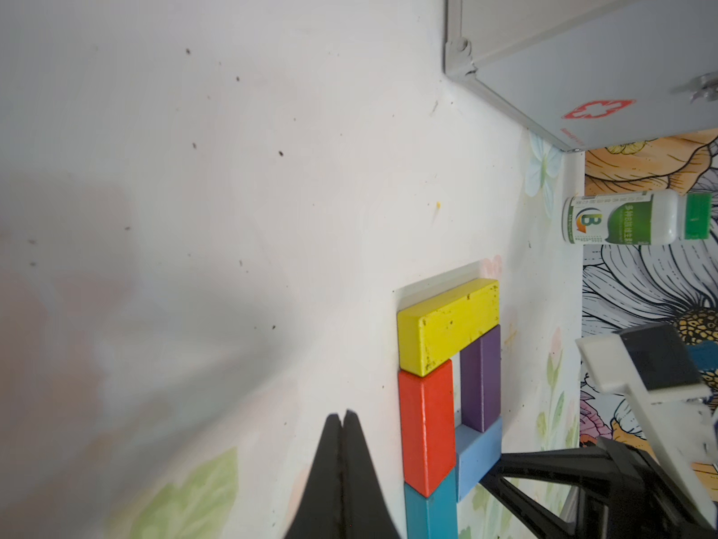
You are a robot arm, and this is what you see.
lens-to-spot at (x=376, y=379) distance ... 0.15m.
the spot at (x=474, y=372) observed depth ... 0.20m.
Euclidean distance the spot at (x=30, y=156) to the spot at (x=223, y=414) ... 0.08m.
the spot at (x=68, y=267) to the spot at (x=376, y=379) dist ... 0.12m.
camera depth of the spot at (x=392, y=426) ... 0.16m.
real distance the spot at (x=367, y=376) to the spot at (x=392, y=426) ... 0.04m.
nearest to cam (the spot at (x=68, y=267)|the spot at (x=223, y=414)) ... The spot at (x=68, y=267).
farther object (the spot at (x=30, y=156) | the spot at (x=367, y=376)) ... The spot at (x=367, y=376).
